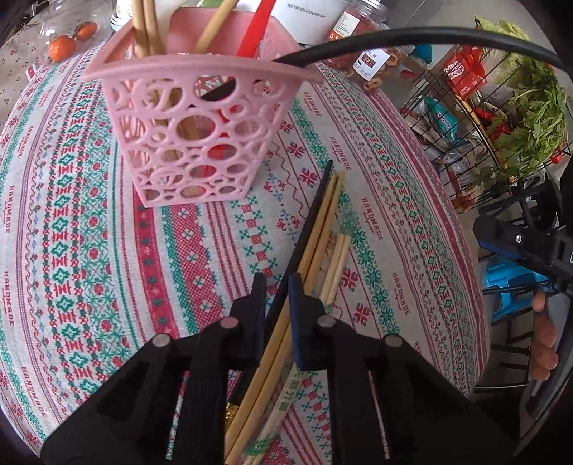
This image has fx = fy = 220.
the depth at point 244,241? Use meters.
~0.134 meters

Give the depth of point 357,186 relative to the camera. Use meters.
~0.186 meters

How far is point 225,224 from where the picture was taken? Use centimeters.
~13.5 centimeters

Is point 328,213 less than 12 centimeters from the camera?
No

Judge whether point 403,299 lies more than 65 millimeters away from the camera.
Yes

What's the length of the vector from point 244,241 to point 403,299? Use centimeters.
~14.1 centimeters

